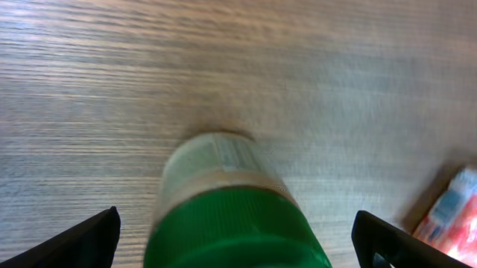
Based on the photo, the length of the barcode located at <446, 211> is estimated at 2.7 cm.
